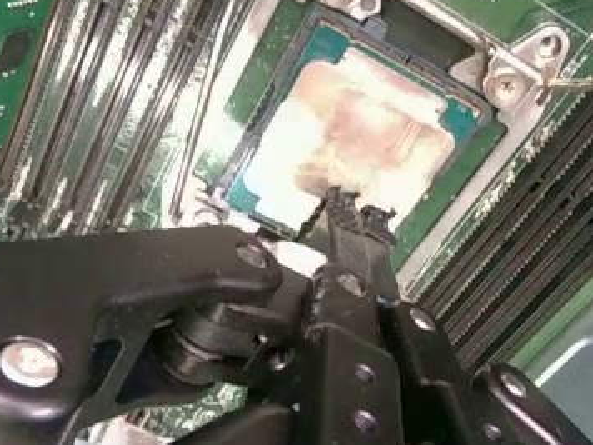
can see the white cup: no
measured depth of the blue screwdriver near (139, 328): not in this picture
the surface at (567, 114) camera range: 16.8 cm
